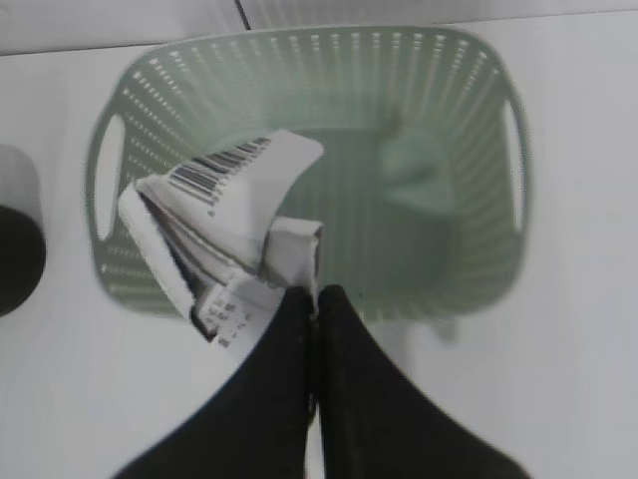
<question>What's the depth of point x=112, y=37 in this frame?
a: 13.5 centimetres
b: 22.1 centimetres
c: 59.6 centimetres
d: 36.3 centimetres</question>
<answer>d</answer>
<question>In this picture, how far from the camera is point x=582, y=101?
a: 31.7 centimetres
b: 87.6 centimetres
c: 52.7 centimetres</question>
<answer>a</answer>
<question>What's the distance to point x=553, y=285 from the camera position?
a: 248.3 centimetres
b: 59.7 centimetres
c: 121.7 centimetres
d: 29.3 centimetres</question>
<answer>d</answer>
